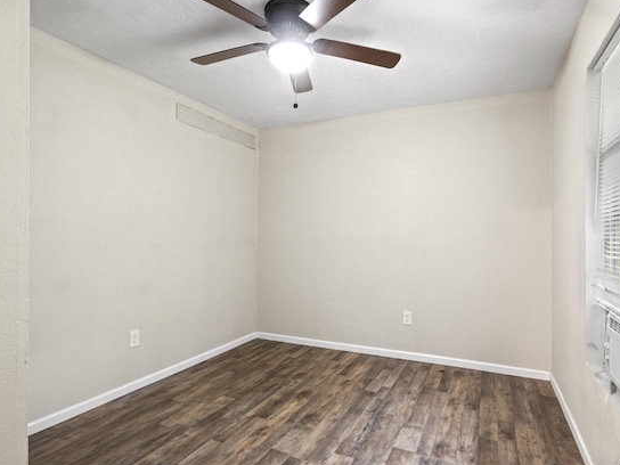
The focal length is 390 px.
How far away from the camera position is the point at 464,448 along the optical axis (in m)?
2.18

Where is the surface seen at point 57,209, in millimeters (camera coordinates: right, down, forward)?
(-1587, -147, 2477)

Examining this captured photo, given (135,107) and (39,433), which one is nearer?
(39,433)

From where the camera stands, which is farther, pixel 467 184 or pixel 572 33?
pixel 467 184

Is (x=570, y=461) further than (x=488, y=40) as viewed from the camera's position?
No

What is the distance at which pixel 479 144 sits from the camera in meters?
3.43

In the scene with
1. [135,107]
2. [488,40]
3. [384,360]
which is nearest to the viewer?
[488,40]

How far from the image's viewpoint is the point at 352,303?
397cm

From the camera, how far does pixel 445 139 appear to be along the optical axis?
11.7ft

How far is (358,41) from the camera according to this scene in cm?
245

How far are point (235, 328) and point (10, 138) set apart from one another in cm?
328

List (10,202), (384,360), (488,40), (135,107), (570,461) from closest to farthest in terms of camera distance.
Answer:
(10,202)
(570,461)
(488,40)
(135,107)
(384,360)

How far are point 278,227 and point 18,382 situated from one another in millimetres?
3312

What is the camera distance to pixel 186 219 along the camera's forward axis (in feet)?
11.4

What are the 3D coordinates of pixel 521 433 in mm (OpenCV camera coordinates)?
(1271, 1208, 2326)

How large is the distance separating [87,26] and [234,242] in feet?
7.46

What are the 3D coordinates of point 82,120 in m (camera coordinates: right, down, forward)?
(-1.52, -0.75, 2.62)

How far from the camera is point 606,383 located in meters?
1.72

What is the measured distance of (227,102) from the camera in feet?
11.7

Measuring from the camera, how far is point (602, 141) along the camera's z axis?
1.88 meters

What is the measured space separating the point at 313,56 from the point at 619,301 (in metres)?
2.24

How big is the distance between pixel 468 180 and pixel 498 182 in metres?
0.24

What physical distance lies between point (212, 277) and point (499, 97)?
3086 mm
